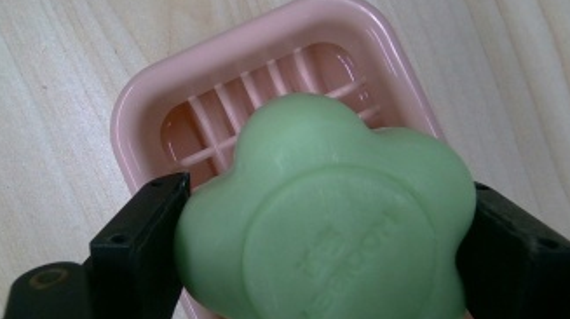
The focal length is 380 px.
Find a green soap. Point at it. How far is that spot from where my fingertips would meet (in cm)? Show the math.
Where the fingertips would meet: at (304, 190), depth ≈ 11.2 cm
Green soap: at (319, 234), depth ≈ 6.7 cm
Ahead = object depth − fingertip depth = 6.7 − 11.2 = -4.5 cm
Right of the fingertips ≈ -0.1 cm
Down from the fingertips ≈ 0.5 cm
Straight-line distance = √(ahead² + right² + down²) = √((-4.5)² + (-0.1)² + 0.5²) = 4.5 cm
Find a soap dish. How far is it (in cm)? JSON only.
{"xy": [319, 47], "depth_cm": 11.3}
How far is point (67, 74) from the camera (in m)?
0.135
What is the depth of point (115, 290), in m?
0.067
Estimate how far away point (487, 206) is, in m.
0.078
